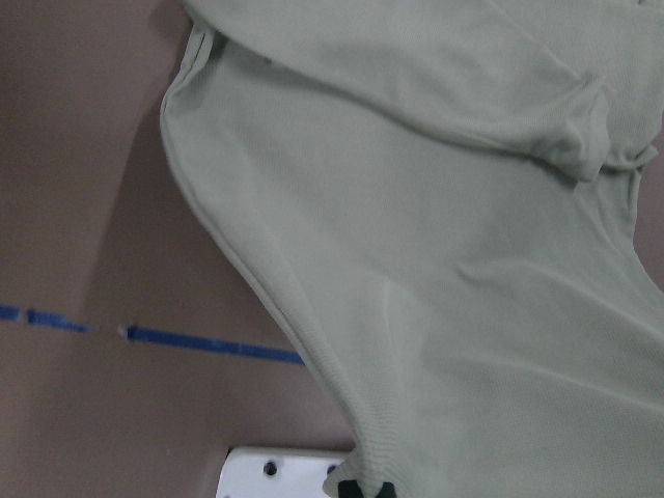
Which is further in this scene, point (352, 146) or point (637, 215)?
point (637, 215)

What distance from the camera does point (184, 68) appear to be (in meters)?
0.360

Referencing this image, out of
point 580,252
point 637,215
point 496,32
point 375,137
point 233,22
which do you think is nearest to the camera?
point 233,22

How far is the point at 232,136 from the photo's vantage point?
14.52 inches

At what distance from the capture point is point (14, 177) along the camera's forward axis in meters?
0.341

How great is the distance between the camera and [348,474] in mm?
166

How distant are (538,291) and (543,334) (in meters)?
0.041

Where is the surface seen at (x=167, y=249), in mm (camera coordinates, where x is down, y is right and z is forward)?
(-2, -130, 381)

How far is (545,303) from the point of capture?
1.495ft

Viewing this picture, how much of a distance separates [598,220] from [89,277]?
0.489m

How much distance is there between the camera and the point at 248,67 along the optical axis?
377 mm

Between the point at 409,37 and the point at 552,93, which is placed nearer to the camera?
the point at 409,37

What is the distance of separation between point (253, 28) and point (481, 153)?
0.229m

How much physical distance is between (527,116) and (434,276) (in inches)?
7.20

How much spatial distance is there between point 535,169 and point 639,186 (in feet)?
0.520

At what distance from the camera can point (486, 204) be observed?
44.6 centimetres

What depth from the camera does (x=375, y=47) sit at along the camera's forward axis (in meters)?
0.398

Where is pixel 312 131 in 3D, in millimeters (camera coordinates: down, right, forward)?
(-97, -16, 386)

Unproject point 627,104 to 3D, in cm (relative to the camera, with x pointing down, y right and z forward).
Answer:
(-15.7, 31.3, 51.1)

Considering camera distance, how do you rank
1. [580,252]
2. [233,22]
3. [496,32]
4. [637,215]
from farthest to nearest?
1. [637,215]
2. [580,252]
3. [496,32]
4. [233,22]

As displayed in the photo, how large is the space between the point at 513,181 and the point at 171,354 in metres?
0.346

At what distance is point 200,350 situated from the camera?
1.300ft
